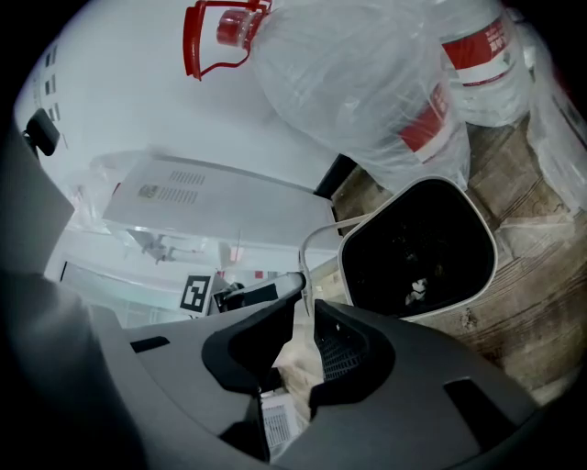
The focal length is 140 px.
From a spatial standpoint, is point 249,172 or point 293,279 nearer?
point 293,279

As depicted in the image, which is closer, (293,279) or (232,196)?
(293,279)

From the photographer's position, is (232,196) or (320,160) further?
(320,160)

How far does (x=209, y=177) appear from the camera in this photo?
1.352ft

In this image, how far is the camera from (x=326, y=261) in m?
0.592

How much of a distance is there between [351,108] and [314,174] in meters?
0.460

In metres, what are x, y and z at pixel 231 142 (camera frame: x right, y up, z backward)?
(-0.227, 0.311, -0.398)

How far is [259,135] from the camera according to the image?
1.294 feet

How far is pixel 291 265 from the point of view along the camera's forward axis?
1.929ft

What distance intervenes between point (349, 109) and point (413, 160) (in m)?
0.152

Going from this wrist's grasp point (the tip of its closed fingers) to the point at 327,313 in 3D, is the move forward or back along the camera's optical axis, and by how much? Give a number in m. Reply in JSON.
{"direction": "back", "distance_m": 0.023}

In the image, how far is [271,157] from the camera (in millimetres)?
471

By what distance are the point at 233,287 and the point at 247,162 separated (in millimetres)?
468

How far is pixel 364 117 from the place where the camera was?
4.78 inches

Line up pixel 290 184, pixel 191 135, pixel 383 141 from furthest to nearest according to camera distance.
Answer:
pixel 290 184 → pixel 191 135 → pixel 383 141

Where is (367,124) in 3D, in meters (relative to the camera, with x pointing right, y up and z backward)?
(0.084, 0.132, -0.131)

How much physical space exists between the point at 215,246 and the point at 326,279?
1.535 feet

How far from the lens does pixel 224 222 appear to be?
370 mm

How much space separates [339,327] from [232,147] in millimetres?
555

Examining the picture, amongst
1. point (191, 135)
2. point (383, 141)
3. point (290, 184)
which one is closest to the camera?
point (383, 141)

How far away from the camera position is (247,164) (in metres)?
0.480

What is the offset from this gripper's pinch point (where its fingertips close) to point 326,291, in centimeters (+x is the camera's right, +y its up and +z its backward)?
(13.7, -20.5, -47.8)

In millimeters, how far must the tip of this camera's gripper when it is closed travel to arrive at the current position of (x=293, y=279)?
67

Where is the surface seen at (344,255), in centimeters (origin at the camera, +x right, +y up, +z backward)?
(9.8, -4.7, -28.3)

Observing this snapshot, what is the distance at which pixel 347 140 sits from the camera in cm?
17.6

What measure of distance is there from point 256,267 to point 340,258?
0.382 m

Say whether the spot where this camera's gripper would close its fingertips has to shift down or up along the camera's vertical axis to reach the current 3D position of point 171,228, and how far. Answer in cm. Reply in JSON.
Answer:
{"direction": "up", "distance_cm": 6.8}
